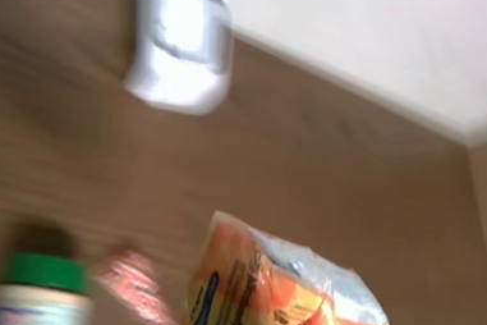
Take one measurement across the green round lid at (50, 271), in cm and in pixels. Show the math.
Real size ~ 5.8 cm
Opposite edges: (6, 266), (83, 276)
Size in pixels = sqrt((83 - 6)**2 + (276 - 266)**2) = 78 px
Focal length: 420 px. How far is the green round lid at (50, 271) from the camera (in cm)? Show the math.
Depth = focal length * real size / size in pixels = 420 * 5.8 / 78 = 31.2 cm
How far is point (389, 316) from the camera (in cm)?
65.1
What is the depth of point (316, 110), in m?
0.664
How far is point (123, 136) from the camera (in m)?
0.453
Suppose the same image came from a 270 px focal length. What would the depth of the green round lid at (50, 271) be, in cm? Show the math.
Depth = focal length * real size / size in pixels = 270 * 5.8 / 78 = 20.1 cm
